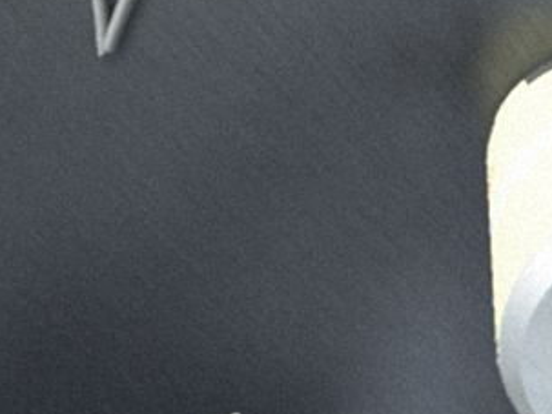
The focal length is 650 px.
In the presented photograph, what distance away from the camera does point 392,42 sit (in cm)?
21.7

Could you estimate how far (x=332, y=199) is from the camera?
245 mm

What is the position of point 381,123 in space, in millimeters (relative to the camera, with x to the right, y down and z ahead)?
(38, -29, 229)

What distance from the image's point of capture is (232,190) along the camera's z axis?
0.26 metres

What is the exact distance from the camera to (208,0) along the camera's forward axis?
0.753 feet

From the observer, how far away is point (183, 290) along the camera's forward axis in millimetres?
281

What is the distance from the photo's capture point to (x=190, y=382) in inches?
11.85

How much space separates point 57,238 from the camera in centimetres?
28.7

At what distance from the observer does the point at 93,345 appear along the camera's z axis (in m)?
0.31

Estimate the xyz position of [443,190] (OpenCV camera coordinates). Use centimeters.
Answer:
(6.1, -0.6, 23.2)

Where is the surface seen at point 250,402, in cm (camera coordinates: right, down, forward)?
(-1.2, 9.0, 29.6)

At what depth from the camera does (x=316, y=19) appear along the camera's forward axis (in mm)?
222
